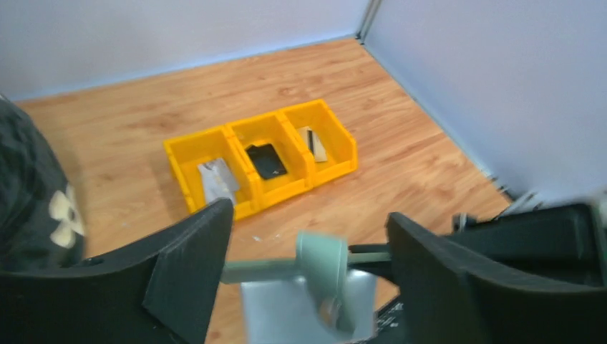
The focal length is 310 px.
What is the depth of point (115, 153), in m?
0.605
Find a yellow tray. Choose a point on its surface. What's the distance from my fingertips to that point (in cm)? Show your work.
Where the fingertips would meet: at (307, 213), depth: about 14.9 cm
Yellow tray: at (195, 148), depth: about 60.5 cm
Forward = object depth - fingertip depth = 60.5 - 14.9 = 45.6 cm
Right of the fingertips: about -22.3 cm
Down from the fingertips: about -7.0 cm
Distance = sqrt(forward^2 + right^2 + down^2) = sqrt(45.6^2 + (-22.3)^2 + (-7.0)^2) = 51.2 cm
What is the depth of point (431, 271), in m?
0.091
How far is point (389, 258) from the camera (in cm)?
18.7
